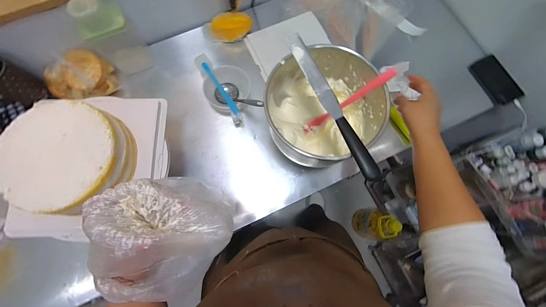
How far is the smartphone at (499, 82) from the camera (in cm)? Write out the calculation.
Edges: (479, 59), (512, 101)
Actual span across the line of sight ≈ 15.5 cm
Span in pixels = √((512 − 479)² + (101 − 59)²) = 53 px
Focal length ≈ 240 px
Depth = focal length × actual span ÷ span in pixels = 240 × 15.5 ÷ 53 = 70.2 cm
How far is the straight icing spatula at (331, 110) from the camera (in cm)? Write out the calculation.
Edges: (290, 35), (376, 180)
Actual span across the line of sight ≈ 30.4 cm
Span in pixels = √((376 − 290)² + (180 − 35)²) = 169 px
Depth = focal length × actual span ÷ span in pixels = 240 × 30.4 ÷ 169 = 43.2 cm
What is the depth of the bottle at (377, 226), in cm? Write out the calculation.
Edges: (352, 215), (398, 234)
Actual span across the line of sight ≈ 24.9 cm
Span in pixels = √((398 − 352)² + (234 − 215)²) = 50 px
Depth = focal length × actual span ÷ span in pixels = 240 × 24.9 ÷ 50 = 119.5 cm
